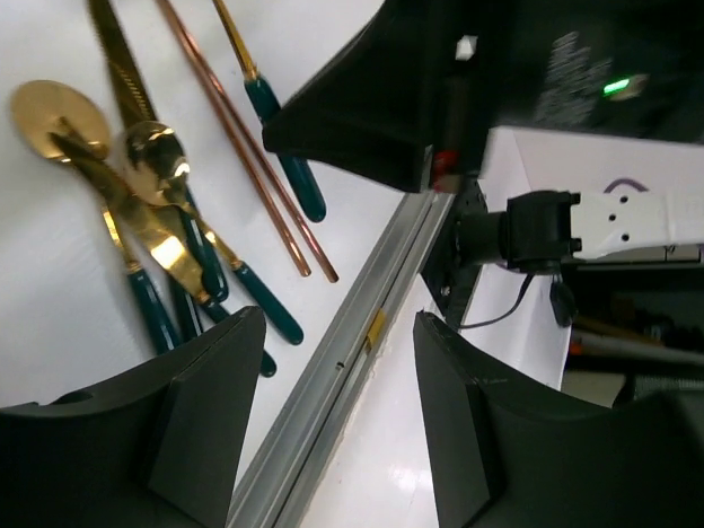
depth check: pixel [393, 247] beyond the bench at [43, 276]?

yep

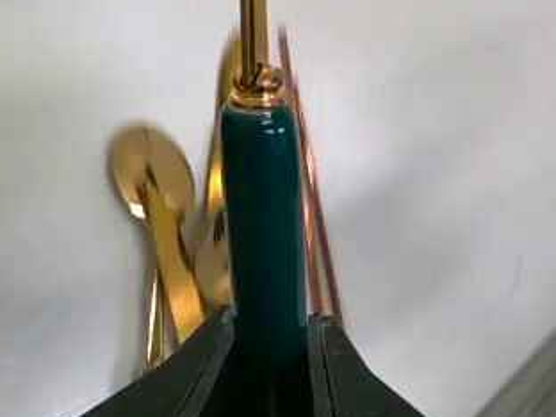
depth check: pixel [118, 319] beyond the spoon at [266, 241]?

yep

